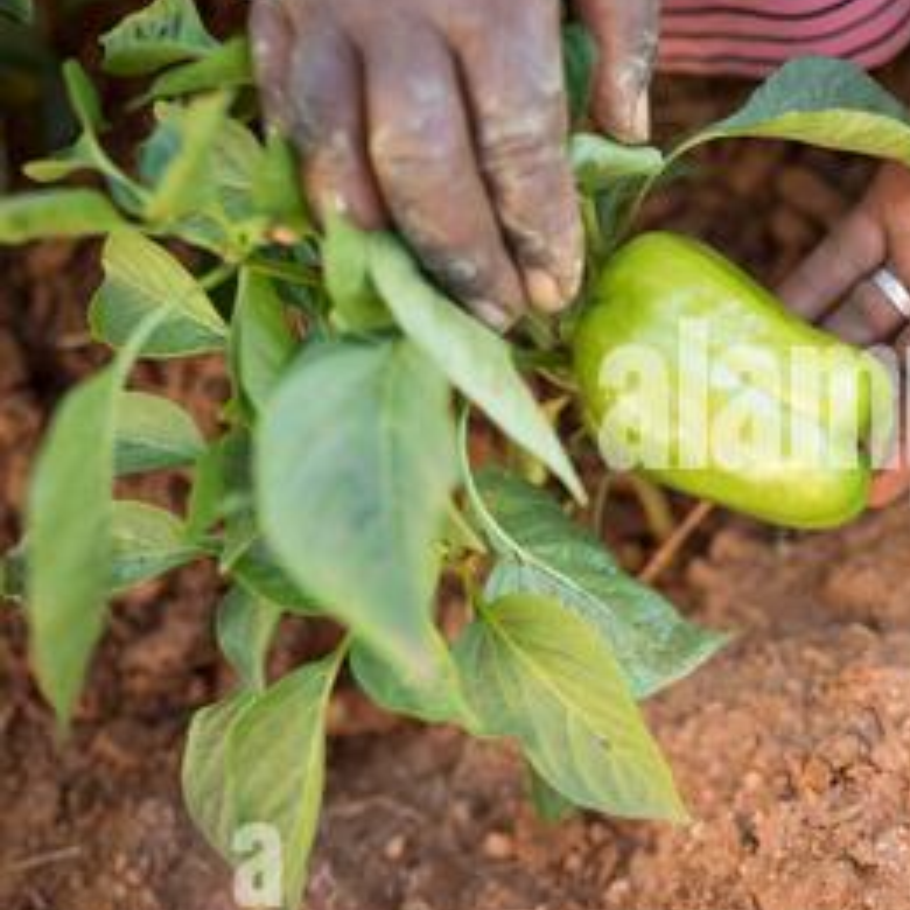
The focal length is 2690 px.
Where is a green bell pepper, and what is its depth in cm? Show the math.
Position in the image: (726, 386)
Opposite edges: (589, 292), (866, 488)
Size in the image = sqrt((866 - 589)^2 + (488 - 292)^2) = 339 px
Real size: about 9.7 cm
Distance = focal length * real size / size in the image = 2690 * 9.7 / 339 = 77.0 cm
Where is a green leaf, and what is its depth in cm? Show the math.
Position in the image: (75, 530)
Opposite edges: (61, 726), (152, 313)
Size in the image = sqrt((152 - 61)^2 + (726 - 313)^2) = 423 px
Real size: about 9.9 cm
Distance = focal length * real size / size in the image = 2690 * 9.9 / 423 = 63.0 cm
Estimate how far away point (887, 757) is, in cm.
81.8
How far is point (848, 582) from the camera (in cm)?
89.8
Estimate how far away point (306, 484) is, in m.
0.62
